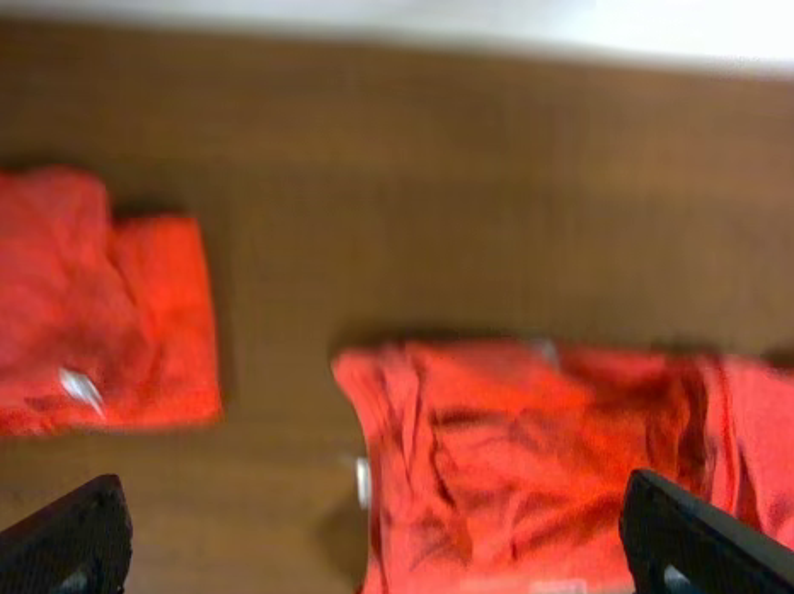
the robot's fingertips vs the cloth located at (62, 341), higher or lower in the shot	lower
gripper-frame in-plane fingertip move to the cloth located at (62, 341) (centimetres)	25 left; 14 down
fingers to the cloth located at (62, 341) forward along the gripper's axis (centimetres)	31
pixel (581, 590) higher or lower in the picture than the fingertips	lower
